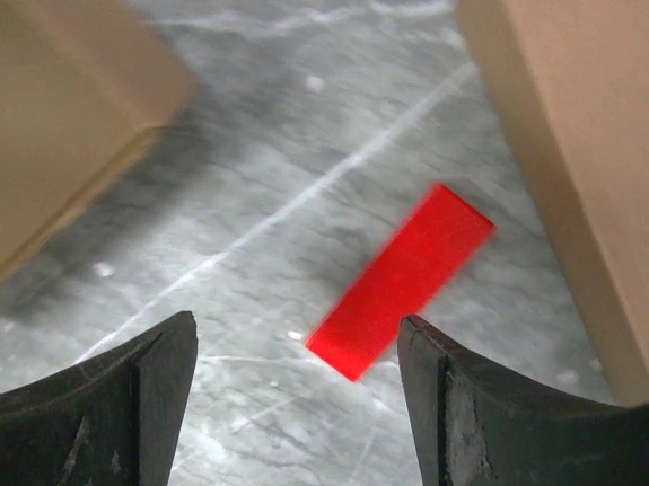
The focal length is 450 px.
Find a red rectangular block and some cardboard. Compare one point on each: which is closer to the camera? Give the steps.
Red rectangular block: at (445, 230), depth ≈ 16.8 cm
Cardboard: at (572, 68), depth ≈ 10.8 cm
Comparison: 10.8 < 16.8
Closer to the camera: cardboard
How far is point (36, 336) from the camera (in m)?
0.230
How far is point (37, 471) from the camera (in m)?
0.064
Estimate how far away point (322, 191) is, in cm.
18.6
